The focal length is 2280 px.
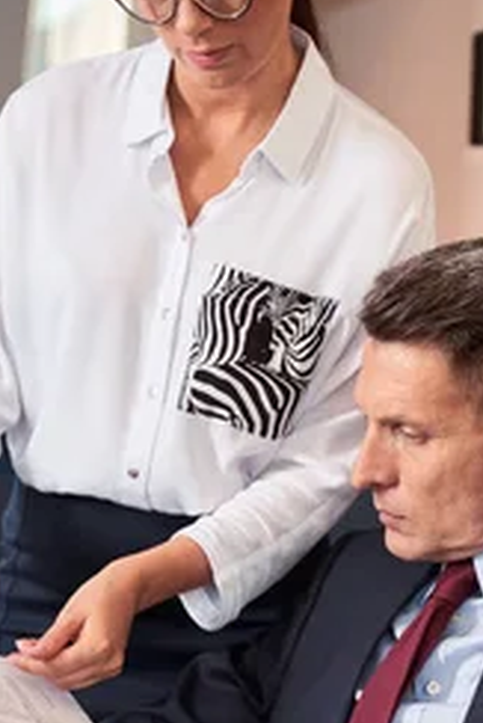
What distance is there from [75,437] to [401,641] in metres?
0.48

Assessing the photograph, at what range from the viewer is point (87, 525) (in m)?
2.58

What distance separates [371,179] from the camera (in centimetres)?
257

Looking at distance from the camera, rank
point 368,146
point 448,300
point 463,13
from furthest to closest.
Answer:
point 463,13 > point 368,146 > point 448,300

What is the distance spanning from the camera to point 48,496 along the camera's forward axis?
2617mm

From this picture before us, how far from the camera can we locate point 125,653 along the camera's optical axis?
260cm

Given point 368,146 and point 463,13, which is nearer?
point 368,146

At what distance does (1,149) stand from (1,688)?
0.74 m

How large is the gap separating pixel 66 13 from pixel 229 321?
1043mm

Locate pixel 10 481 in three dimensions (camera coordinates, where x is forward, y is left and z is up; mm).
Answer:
(2955, 299, -155)

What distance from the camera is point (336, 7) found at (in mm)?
3444

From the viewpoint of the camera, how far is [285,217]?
2550 millimetres

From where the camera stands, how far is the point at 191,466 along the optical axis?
2535 millimetres

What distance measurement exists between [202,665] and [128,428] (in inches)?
10.9

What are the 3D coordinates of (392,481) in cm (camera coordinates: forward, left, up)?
(223, -15, -12)

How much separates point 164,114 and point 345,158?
209 millimetres

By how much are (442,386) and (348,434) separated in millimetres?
375

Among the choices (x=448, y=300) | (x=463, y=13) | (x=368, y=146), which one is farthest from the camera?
(x=463, y=13)

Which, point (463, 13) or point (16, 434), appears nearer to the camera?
point (16, 434)

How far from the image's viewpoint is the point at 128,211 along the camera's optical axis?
257 cm

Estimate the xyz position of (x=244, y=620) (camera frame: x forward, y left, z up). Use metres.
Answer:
(2.60, 0.00, -0.30)

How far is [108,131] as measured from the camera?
8.59 feet
